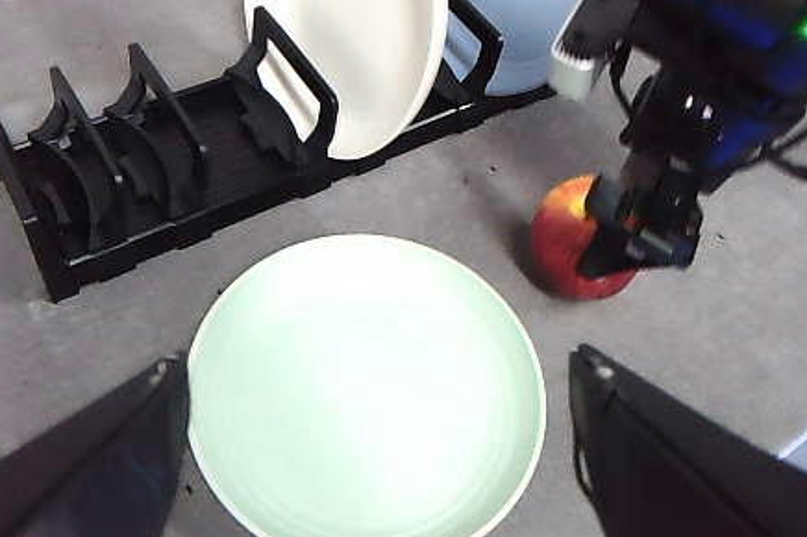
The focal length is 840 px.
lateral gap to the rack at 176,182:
Left 13 cm
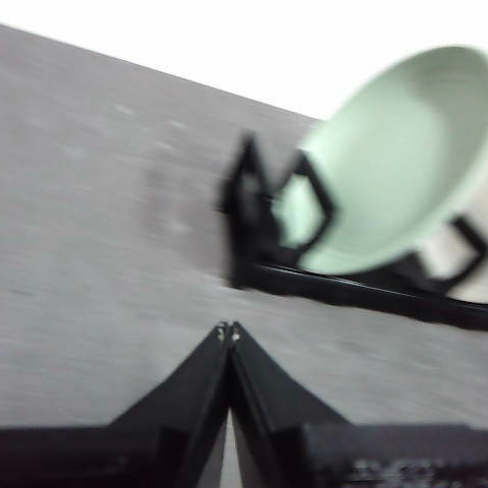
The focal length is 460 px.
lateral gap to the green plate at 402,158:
Right 14 cm
